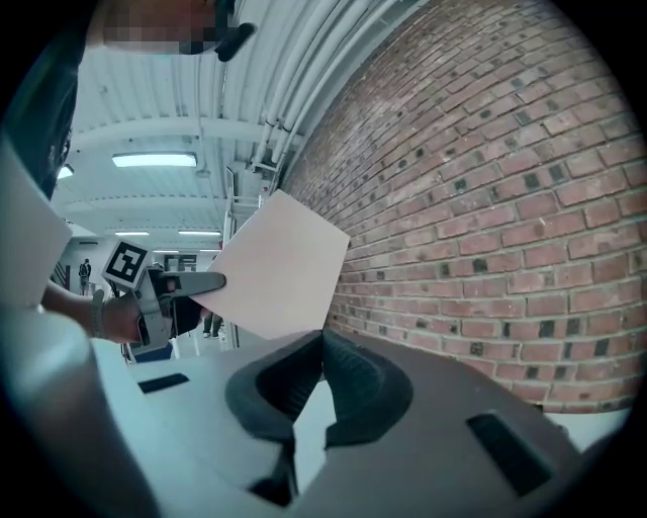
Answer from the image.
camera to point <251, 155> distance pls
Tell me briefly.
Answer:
Maybe 6.0 feet.
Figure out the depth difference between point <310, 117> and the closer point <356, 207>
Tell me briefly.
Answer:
1.2 feet more distance.
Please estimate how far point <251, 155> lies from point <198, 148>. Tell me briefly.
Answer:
About 2.4 feet apart.
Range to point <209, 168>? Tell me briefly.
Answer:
Approximately 6.0 feet.
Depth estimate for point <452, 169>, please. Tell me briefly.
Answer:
I'd say 1.2 feet.
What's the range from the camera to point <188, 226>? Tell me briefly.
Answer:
About 10.9 feet.
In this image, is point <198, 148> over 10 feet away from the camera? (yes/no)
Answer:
no
